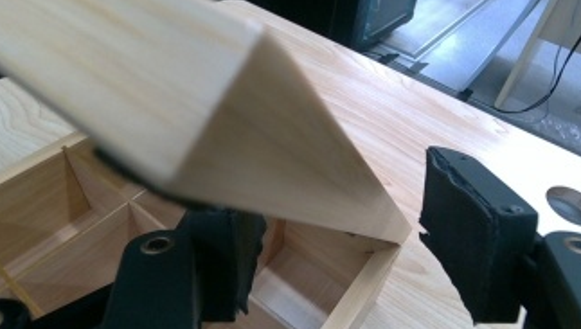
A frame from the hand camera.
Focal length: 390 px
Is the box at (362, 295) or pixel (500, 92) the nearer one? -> The box at (362, 295) is nearer the lens.
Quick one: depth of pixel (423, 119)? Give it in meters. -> 0.446 m or so.
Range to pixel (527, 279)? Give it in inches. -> Depth: 2.7 in.
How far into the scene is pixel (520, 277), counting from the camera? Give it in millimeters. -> Estimated at 69 mm.
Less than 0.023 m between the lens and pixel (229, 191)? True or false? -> false
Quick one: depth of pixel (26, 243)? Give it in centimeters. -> Around 28.6 cm.
